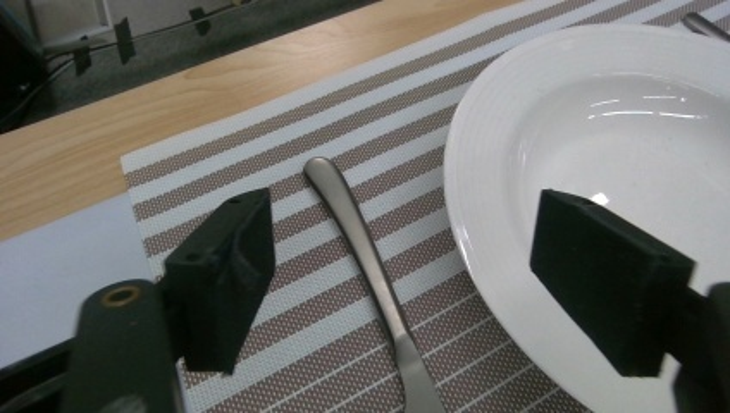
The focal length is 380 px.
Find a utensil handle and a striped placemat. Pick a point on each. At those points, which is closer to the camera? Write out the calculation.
Utensil handle: pixel (322, 174), depth ≈ 20.6 cm
Striped placemat: pixel (369, 117), depth ≈ 22.7 cm
Comparison: 20.6 < 22.7
Closer to the camera: utensil handle
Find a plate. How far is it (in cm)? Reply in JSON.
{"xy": [591, 117], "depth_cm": 20.7}
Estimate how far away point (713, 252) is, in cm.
18.0
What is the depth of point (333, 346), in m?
0.169
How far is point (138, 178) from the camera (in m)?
0.211
